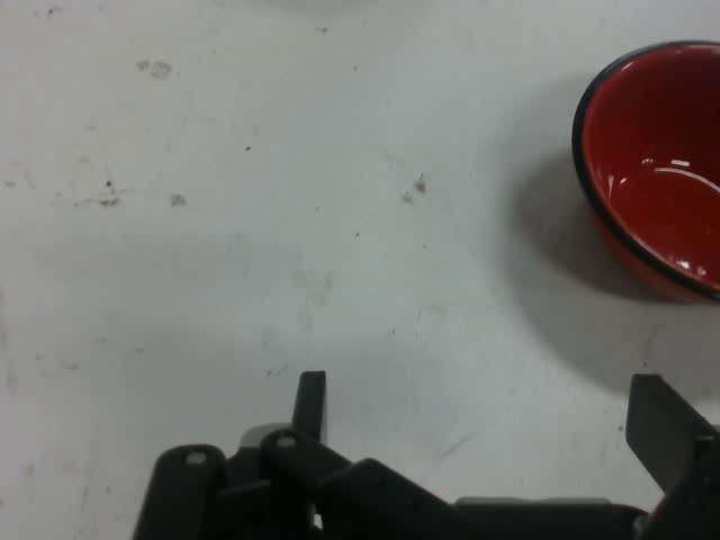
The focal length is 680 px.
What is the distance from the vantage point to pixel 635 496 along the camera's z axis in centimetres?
30.8

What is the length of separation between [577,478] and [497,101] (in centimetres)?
22.4

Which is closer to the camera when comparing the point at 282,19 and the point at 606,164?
the point at 606,164

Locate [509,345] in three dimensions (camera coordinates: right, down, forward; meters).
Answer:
(0.074, 0.038, 0.340)

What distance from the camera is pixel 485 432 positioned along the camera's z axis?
318mm

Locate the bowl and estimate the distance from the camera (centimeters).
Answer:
[657,168], 39.0 centimeters

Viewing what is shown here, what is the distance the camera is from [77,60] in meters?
0.410

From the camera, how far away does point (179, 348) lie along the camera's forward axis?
12.94 inches

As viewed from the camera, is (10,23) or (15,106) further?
(10,23)

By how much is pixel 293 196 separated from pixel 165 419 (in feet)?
0.443

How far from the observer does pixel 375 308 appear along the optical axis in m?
0.345

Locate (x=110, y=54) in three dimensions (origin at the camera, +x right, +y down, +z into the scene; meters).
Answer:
(-0.150, -0.130, 0.413)

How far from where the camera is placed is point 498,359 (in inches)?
13.22

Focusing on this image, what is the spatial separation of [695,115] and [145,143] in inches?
11.99

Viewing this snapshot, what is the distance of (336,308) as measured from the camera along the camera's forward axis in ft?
1.127

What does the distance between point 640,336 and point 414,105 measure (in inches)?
7.23

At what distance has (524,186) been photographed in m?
0.387
